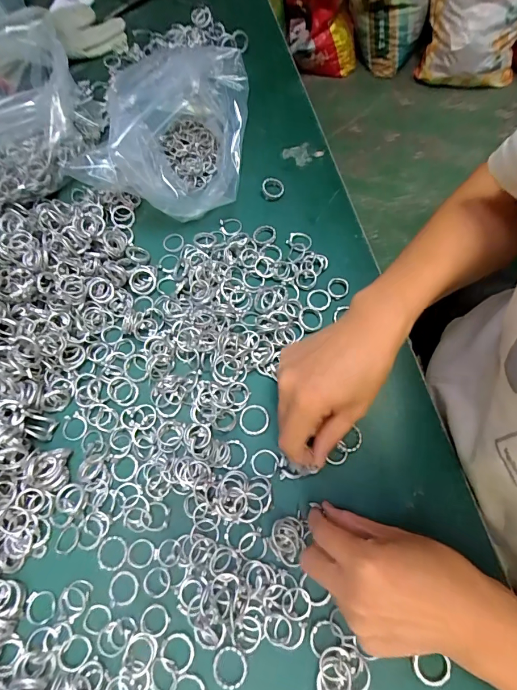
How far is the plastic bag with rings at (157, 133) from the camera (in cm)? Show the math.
Edges: (65, 166), (240, 166)
Physical span: about 17.5 cm
Span in pixels = 240 - 65 = 175 px
Focal length: about 390 px
Depth = focal length * physical span / span in pixels = 390 * 17.5 / 175 = 39.0 cm
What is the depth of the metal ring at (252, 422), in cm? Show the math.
Edges: (254, 404), (254, 436)
Physical span: about 2.6 cm
Span in pixels = 436 - 404 = 32 px
Depth = focal length * physical span / span in pixels = 390 * 2.6 / 32 = 31.7 cm
